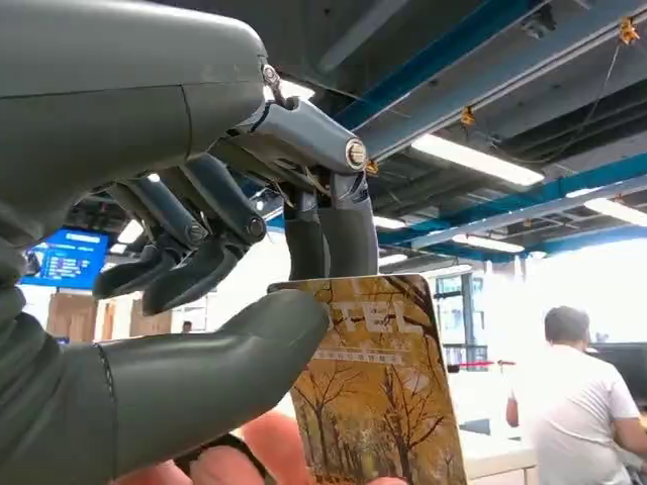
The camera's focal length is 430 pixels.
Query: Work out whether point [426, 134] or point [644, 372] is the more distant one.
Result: point [426, 134]
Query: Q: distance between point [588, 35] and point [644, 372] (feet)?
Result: 5.4 feet
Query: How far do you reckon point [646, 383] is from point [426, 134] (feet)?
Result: 5.8 feet
